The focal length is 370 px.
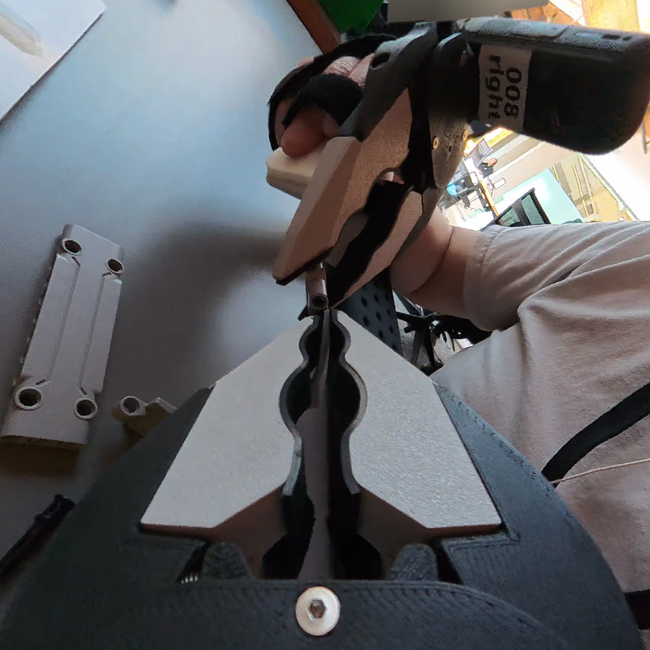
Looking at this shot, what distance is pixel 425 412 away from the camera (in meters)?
0.086

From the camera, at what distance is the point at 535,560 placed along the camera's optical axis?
56 mm

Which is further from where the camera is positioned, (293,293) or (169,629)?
(293,293)

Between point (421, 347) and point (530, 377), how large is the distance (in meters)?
2.041

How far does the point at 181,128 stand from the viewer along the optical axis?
259 mm

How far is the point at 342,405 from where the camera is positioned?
108 mm

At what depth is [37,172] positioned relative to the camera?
0.533 feet

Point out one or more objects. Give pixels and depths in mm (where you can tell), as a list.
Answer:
- black pin (27, 537): 102 mm
- grey flat plate (319, 379)
- grey desk (172, 145): 243 mm

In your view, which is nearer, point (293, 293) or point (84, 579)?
point (84, 579)

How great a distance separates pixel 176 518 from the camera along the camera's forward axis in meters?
0.064

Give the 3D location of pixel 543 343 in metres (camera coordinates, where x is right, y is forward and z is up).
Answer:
(0.188, 0.318, -0.018)

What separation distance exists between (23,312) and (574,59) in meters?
0.242

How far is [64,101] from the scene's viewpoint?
0.191 meters

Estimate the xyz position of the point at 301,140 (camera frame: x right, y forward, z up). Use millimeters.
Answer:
(-10, 181, 85)

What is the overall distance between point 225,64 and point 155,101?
146 millimetres

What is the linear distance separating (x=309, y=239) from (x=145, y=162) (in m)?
0.124

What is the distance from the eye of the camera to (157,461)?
7.5 centimetres
